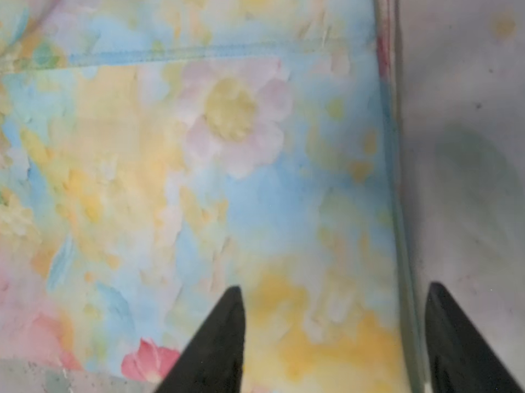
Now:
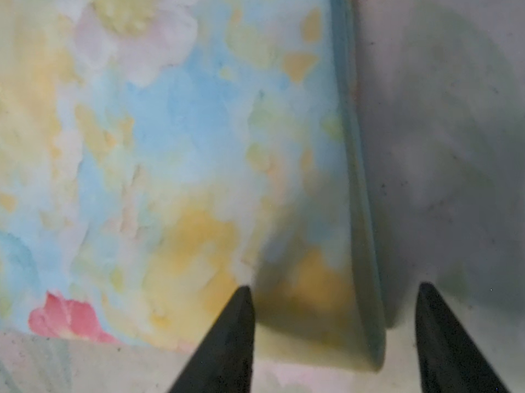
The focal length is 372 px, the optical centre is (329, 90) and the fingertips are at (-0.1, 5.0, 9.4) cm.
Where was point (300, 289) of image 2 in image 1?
[359, 344]
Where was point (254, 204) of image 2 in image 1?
[322, 274]
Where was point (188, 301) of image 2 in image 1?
[266, 351]
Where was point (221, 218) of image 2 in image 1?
[294, 284]
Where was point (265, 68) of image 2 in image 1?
[334, 170]
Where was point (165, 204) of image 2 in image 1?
[249, 270]
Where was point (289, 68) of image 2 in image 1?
[352, 171]
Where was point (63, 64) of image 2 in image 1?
[175, 157]
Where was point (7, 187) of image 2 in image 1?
[114, 249]
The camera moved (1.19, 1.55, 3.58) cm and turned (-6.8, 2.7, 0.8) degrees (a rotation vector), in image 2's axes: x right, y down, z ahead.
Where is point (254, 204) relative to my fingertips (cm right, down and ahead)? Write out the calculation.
Same point in image 1: (322, 274)
Lens distortion: small
Without the rotation = (322, 274) rotated by (6.8, -2.7, -0.8) degrees = (307, 222)
Parallax in x = 307 − 254 = 53 px
Pixels from centre = 307 − 329 = -22 px
Depth = (focal length × move right − pixels from centre × move ahead) ÷ parallax = (372 × 1.19 − (-22) × 3.58) ÷ 53 = (442.68 − (-78.76)) ÷ 53 = 521.44 ÷ 53 = 9.8 cm
Right of the camera ≈ -2.0 cm
Down from the camera ≈ 2.8 cm
Offset = (right, down, depth) − fingertips = (-2.0, 2.8, 9.8) − (-0.1, 5.0, 9.4) = (-1.9, -2.2, 0.4) cm
Between the fingers? maybe
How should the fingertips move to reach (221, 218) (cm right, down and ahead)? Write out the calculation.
Same point in image 1: (294, 284)
Lens distortion: small
Without the rotation = (294, 284) rotated by (6.8, -2.7, -0.8) degrees = (281, 232)
Parallax in x = 281 − 221 = 60 px
Pixels from centre = 281 − 329 = -48 px
Depth = (focal length × move right − pixels from centre × move ahead) ÷ parallax = (372 × 1.19 − (-48) × 3.58) ÷ 60 = (442.68 − (-171.84)) ÷ 60 = 614.52 ÷ 60 = 10.2 cm
Right of the camera ≈ -3.0 cm
Down from the camera ≈ 3.3 cm
Offset = (right, down, depth) − fingertips = (-3.0, 3.3, 10.2) − (-0.1, 5.0, 9.4) = (-2.9, -1.7, 0.8) cm
Between the fingers? no
